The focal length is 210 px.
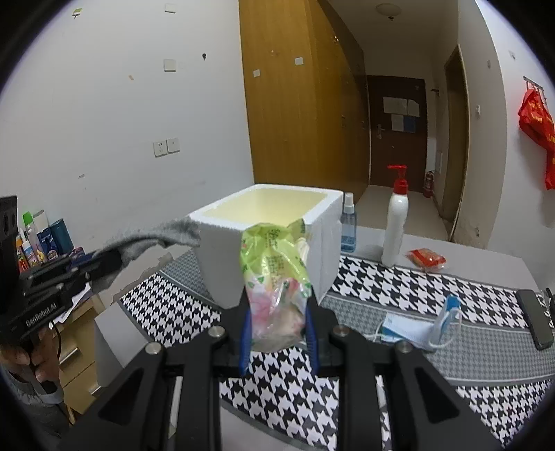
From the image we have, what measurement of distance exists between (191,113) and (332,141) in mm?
1108

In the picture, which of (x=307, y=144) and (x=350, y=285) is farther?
(x=307, y=144)

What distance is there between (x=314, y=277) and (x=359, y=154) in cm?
280.5

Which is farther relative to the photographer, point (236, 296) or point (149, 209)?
point (149, 209)

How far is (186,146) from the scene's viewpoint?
113.6 cm

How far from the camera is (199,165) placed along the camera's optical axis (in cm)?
125.3

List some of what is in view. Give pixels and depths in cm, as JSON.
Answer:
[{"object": "blue face mask", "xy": [413, 328], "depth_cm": 23.9}, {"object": "green plastic bag", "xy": [274, 278], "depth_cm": 10.7}, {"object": "houndstooth tablecloth", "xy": [434, 288], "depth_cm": 31.2}]

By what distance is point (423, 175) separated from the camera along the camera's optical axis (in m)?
2.980

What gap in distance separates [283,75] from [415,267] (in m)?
1.485

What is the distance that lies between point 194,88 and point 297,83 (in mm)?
693

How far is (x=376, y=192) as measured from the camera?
320.3cm

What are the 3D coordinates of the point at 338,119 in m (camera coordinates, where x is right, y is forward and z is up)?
(0.541, 1.645, 1.042)

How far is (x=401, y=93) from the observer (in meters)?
2.515

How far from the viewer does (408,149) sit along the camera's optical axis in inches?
115.68

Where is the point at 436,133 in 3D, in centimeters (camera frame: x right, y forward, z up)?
(262.2, 246.4, 169.2)

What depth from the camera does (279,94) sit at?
1.292m

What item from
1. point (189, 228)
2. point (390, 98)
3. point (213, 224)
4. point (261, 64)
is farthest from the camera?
point (390, 98)

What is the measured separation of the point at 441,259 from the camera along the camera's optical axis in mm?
344
